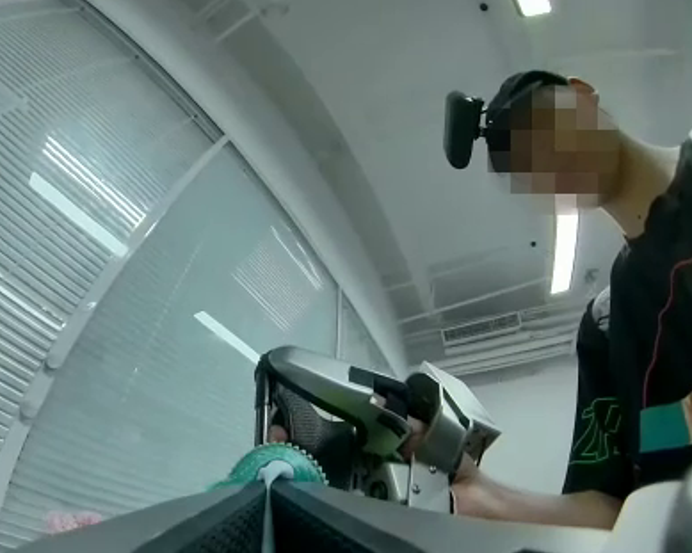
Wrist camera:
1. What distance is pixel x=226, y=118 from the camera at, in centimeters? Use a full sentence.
The range from the camera to pixel x=226, y=118 is 120.9 cm.
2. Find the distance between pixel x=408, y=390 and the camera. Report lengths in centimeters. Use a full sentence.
From the lens, pixel x=408, y=390 is about 19.2 cm away.
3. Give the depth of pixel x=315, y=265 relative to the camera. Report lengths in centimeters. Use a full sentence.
In camera coordinates, pixel x=315, y=265 has a depth of 159.2 cm.
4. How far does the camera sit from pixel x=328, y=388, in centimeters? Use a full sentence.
In camera coordinates, pixel x=328, y=388 has a depth of 16.6 cm.
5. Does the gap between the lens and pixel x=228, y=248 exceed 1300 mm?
No
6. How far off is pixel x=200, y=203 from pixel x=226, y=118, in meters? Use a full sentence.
Pixel x=200, y=203 lies at a distance from pixel x=226, y=118 of about 0.649 m.
